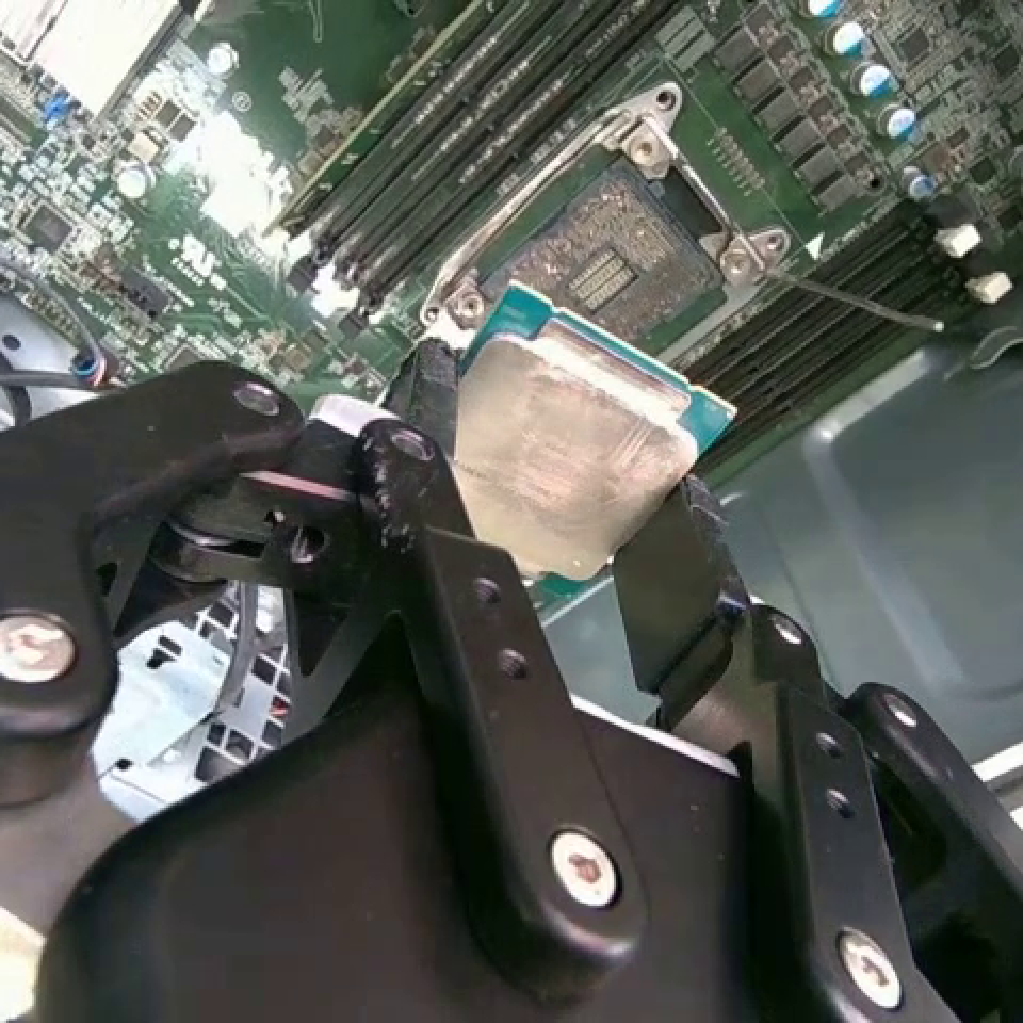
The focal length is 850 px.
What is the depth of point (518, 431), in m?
0.143
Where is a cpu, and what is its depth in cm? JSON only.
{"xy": [572, 452], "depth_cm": 14.5}
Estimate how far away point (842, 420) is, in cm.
29.1
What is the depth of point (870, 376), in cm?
28.7
